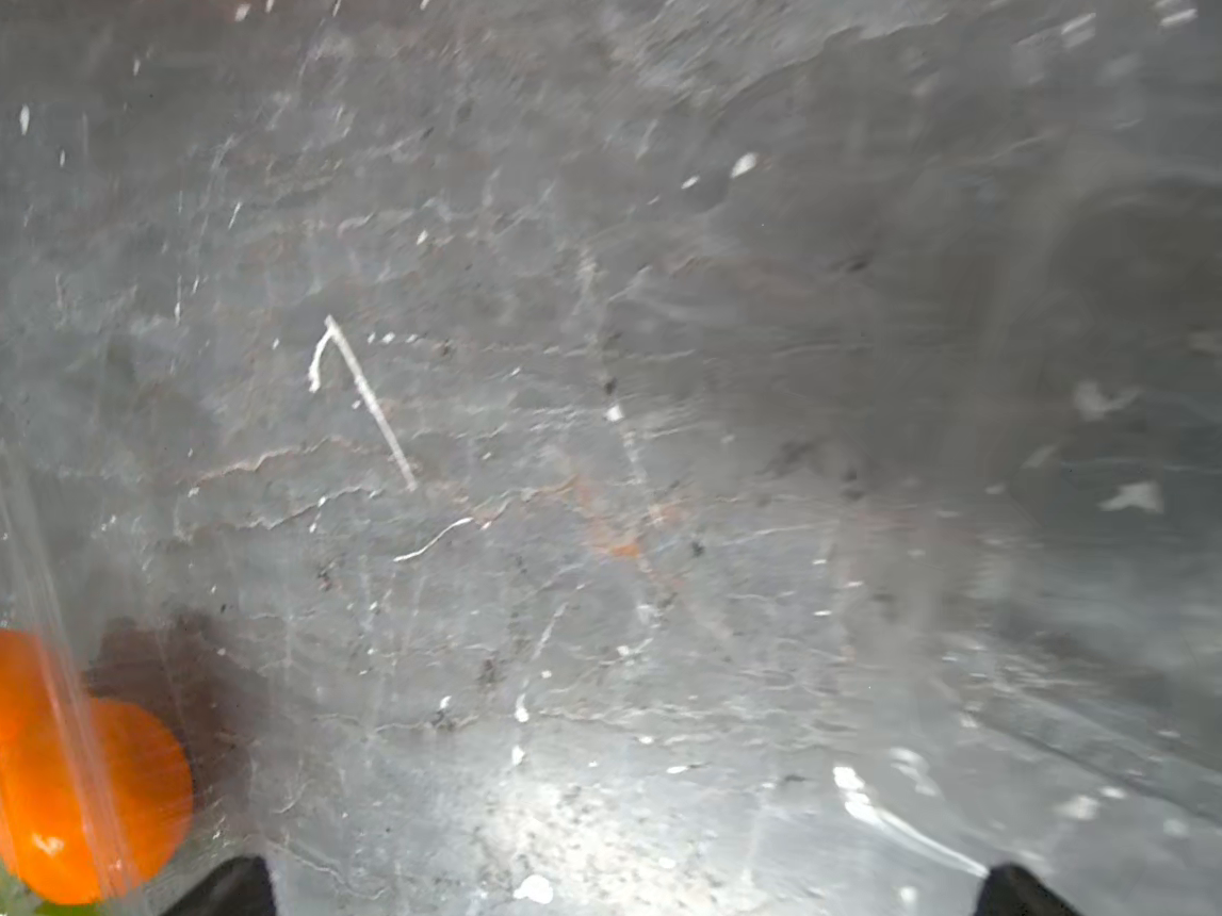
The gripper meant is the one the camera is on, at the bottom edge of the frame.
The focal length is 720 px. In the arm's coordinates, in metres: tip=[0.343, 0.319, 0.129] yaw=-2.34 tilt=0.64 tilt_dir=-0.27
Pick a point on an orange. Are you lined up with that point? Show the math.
Orange: at (41, 816)
Going straight down, the gripper lands at: (770, 715)
Offset right in the image ≈ -0.218 m
Offset up in the image ≈ -0.035 m
Image right, in the arm's axes = (cos(yaw), sin(yaw)) = (cos(-2.34), sin(-2.34)) = (-0.696, -0.718)
Image up, in the arm's axes = (-sin(yaw), cos(yaw)) = (0.718, -0.696)
Move = offset right * image right + offset up * image up = -0.218 * (-0.696, -0.718) + (-0.035) * (0.718, -0.696) = (0.127, 0.181) m
Goal = tip + move = (0.343, 0.319) + (0.127, 0.181) = (0.470, 0.500) m
Length of the move = sqrt(0.127^2 + 0.181^2) = 0.221 m
Lined up (within 0.02 m)? 0.221 >= 0.02, so no
